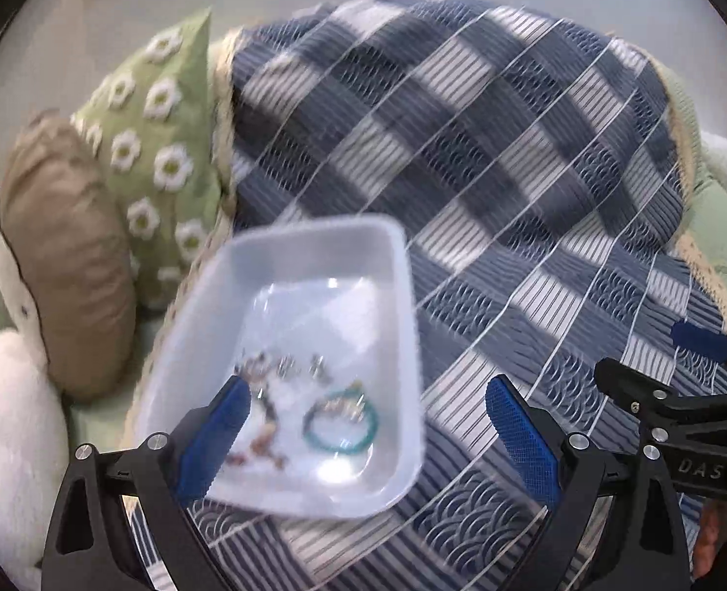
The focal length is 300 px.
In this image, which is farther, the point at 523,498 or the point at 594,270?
the point at 594,270

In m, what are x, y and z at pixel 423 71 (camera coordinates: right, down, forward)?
(0.069, -0.258, 0.273)

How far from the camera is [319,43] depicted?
0.262 m

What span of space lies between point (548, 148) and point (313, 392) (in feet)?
1.281

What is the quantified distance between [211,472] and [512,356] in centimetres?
26.2

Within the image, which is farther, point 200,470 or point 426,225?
point 426,225

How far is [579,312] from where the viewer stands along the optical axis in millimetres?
274

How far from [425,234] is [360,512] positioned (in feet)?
1.045

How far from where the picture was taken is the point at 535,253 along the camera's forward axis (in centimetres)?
34.3

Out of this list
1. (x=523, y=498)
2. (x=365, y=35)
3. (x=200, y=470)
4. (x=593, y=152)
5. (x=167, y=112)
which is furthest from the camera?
(x=593, y=152)

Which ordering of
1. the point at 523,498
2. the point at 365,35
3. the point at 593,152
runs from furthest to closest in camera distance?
the point at 593,152 → the point at 365,35 → the point at 523,498

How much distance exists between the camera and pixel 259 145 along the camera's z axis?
1.084 ft

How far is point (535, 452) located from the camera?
6.8 cm

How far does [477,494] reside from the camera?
0.176 m

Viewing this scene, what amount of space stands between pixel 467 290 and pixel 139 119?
0.421 m

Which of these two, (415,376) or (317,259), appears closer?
(415,376)

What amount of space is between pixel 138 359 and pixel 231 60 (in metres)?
0.408

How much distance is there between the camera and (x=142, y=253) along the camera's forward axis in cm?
28.5

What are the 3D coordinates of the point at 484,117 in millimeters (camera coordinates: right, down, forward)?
(142, -208, 288)

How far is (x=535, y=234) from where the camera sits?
34.8 centimetres

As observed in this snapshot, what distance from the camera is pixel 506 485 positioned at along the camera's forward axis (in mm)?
175

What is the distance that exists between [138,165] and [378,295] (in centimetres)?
31.3

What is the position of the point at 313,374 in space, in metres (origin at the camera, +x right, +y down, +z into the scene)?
(-0.047, 0.074, 0.273)
